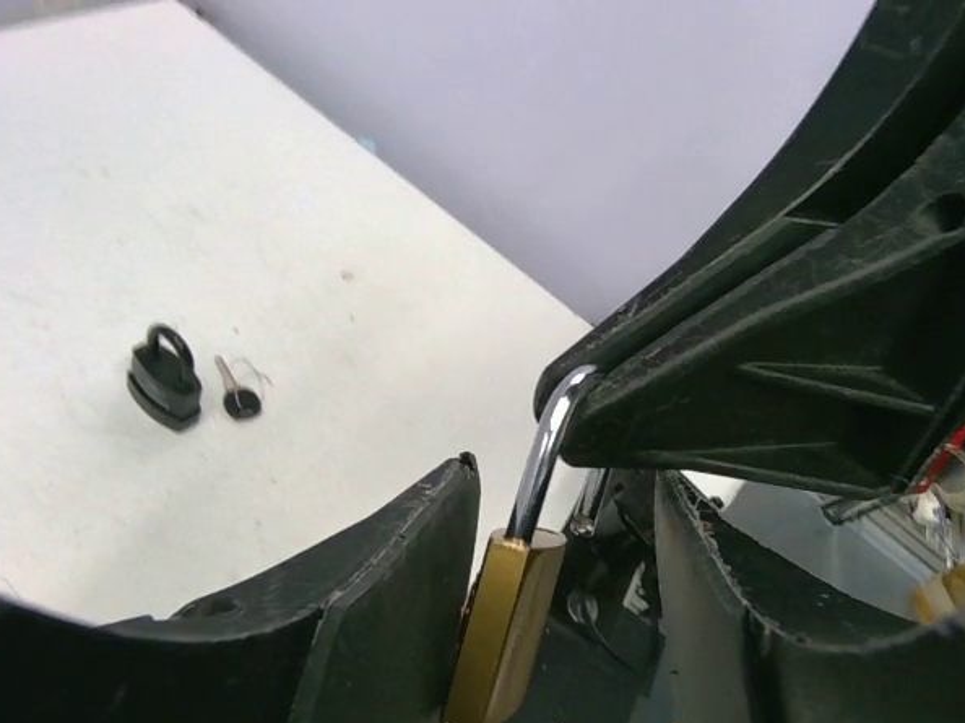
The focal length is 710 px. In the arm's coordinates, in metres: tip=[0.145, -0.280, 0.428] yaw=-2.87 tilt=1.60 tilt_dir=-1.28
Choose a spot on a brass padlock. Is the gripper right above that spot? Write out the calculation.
Brass padlock: at (512, 593)
Going straight down, the gripper lands at: (563, 478)
Gap right in the picture ≈ -0.012 m
Gap up in the picture ≈ -0.032 m
Picture right, in the arm's axes = (cos(yaw), sin(yaw)) = (cos(-2.87), sin(-2.87)) = (-0.963, -0.268)
Picture up, in the arm's axes = (-sin(yaw), cos(yaw)) = (0.268, -0.963)
Move = gap right × picture right + gap up × picture up = -0.012 × (-0.963, -0.268) + (-0.032) × (0.268, -0.963) = (0.003, 0.034) m
Goal = tip + move = (0.145, -0.280) + (0.003, 0.034) = (0.148, -0.246) m
Distance to move = √(0.003² + 0.034²) = 0.034 m
Lined up (within 0.02 m)? 0.034 ≥ 0.02, so no
